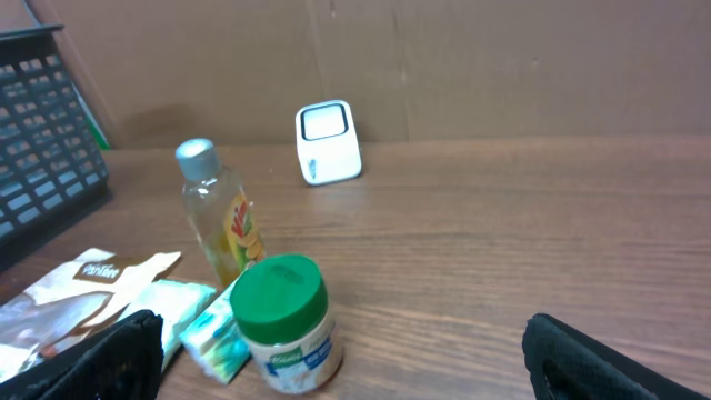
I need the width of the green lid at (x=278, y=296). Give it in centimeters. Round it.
6 cm.
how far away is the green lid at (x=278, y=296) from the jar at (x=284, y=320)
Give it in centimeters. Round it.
2 cm.
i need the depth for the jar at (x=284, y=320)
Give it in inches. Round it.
9 in.
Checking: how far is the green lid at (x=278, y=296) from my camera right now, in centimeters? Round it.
24 cm.
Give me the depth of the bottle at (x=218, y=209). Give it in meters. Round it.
0.30 m.
